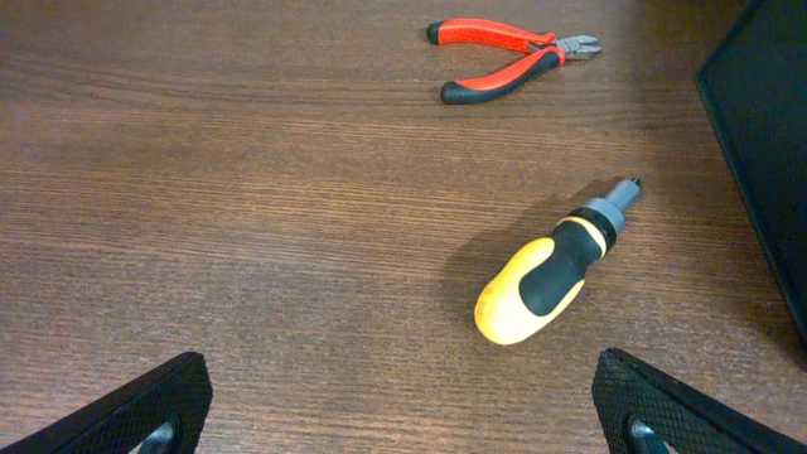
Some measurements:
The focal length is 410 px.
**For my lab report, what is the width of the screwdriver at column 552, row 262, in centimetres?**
It's about 2.6 cm across.

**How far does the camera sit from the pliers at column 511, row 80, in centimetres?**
I'd say 24.3 cm.

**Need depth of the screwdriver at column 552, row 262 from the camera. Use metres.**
0.168 m from the camera.

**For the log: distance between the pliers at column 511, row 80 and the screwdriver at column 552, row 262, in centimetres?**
I'd say 12.6 cm.

